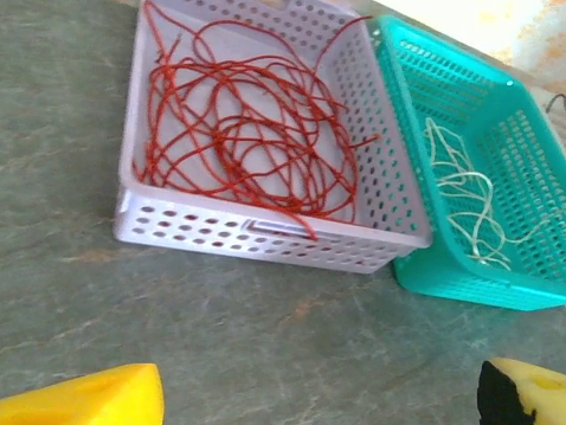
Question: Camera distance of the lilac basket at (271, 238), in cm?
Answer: 36.0 cm.

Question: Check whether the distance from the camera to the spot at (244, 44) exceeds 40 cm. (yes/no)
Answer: Yes.

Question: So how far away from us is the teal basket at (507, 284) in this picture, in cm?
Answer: 36.7 cm.

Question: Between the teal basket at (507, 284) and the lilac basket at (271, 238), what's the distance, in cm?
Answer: 19.5 cm.

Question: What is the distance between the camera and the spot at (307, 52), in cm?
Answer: 59.5 cm.

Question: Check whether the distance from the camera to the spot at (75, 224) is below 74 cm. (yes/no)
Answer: Yes.

